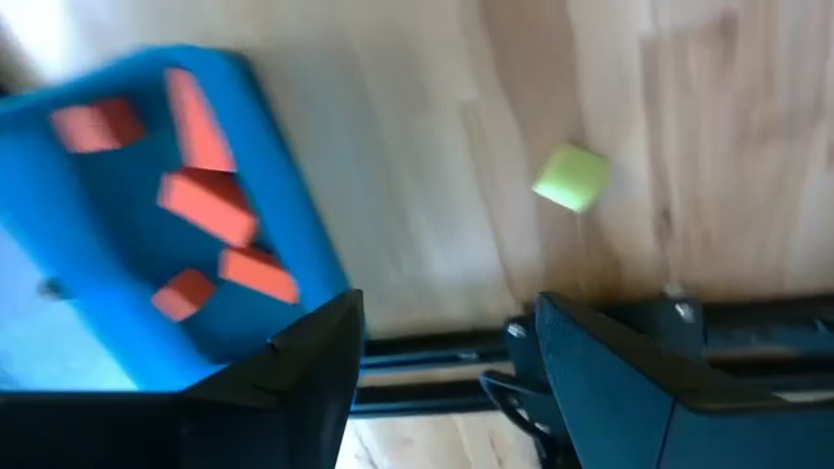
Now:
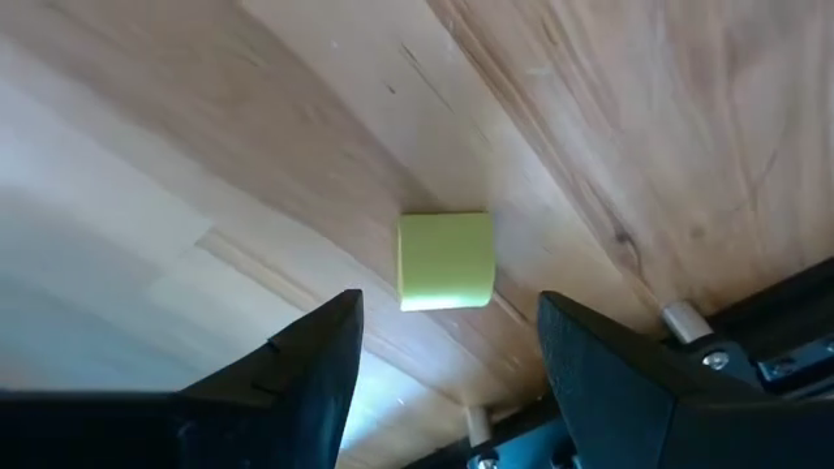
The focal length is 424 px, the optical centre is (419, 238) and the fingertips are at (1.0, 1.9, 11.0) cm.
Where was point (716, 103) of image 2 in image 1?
[743, 159]
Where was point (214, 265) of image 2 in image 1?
[457, 130]
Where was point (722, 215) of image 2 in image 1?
[724, 231]
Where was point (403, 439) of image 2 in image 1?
[460, 305]
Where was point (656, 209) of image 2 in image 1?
[691, 206]
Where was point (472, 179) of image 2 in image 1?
[611, 137]
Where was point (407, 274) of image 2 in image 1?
[547, 173]
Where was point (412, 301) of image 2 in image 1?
[541, 187]
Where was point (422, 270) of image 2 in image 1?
[556, 175]
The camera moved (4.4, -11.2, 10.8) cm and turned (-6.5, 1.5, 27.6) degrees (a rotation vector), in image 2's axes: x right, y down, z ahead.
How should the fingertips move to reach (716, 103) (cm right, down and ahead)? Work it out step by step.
Same point in image 1: (743, 159)
Lens distortion: small
Corrected for the turn = (743, 159) rotated by (6.5, -1.5, -27.6) degrees = (655, -33)
Shift in y = -33 - 103 = -136 px
Pixels from centre = -33 - 238 = -271 px
Depth = (focal length * move down - pixels from centre * move ahead) / shift = (424 * (-11.2) - (-271) * 10.8) / (-136) = (-4748.8 - (-2926.8)) / (-136) = -1822 / (-136) = 13.4 cm
Right of the camera = (x - centre x) * depth / focal length = (716 - 419) * 13.4 / 424 = 9.4 cm
Down from the camera = (y - centre y) * depth / focal length = (103 - 238) * 13.4 / 424 = -4.3 cm
From the fingertips = (right, down, depth) - fingertips = (9.4, -4.3, 13.4) - (1.0, 1.9, 11.0) = (8.4, -6.2, 2.4) cm
Between the fingers? no
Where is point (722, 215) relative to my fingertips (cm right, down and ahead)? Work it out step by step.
Same point in image 1: (724, 231)
Lens distortion: small
Corrected for the turn = (724, 231) rotated by (6.5, -1.5, -27.6) degrees = (666, 45)
Shift in y = 45 - 215 = -170 px
Pixels from centre = 45 - 238 = -193 px
Depth = (focal length * move down - pixels from centre * move ahead) / shift = (424 * (-11.2) - (-193) * 10.8) / (-170) = (-4748.8 - (-2084.4)) / (-170) = -2664.4 / (-170) = 15.7 cm
Right of the camera: about 11.4 cm
Down from the camera: about -0.9 cm
From the fingertips = (right, down, depth) - fingertips = (11.4, -0.9, 15.7) - (1.0, 1.9, 11.0) = (10.4, -2.8, 4.7) cm
Between the fingers? no
